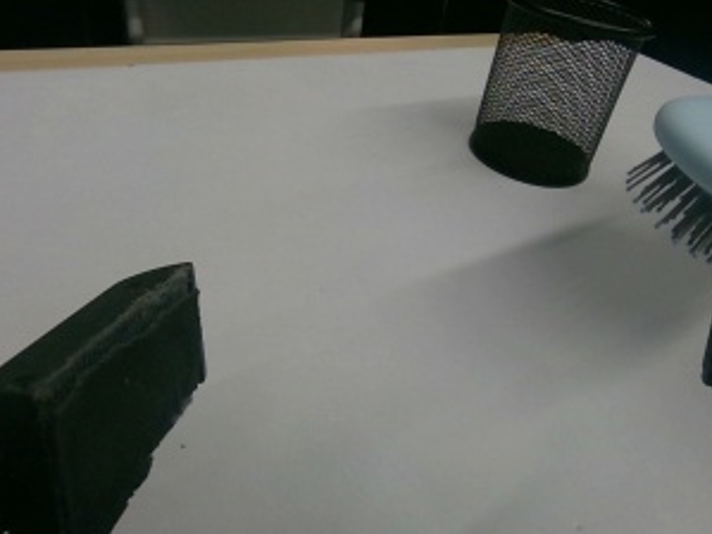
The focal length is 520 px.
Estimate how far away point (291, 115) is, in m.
0.341
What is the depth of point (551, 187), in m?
0.330
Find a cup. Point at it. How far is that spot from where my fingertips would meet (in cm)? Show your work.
Where the fingertips would meet: pixel (451, 282), depth ≈ 11.4 cm
Cup: pixel (572, 39), depth ≈ 27.4 cm
Forward = object depth - fingertip depth = 27.4 - 11.4 = 16.0 cm
Right of the fingertips ≈ 7.9 cm
Down from the fingertips ≈ -11.9 cm
Total distance = √(forward² + right² + down²) = √(16.0² + 7.9² + (-11.9)²) = 21.4 cm
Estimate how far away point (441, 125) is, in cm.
37.2
